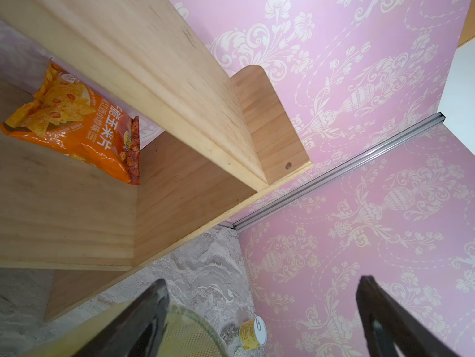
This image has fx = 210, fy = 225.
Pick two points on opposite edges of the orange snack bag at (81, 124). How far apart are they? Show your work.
True size ≈ 9.2 cm
Edges: (69, 156), (94, 92)
Size in the image = √((94 - 69)² + (156 - 92)²) = 69 px
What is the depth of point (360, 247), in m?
0.777
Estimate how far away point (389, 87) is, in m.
0.606
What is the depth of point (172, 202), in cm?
28.9
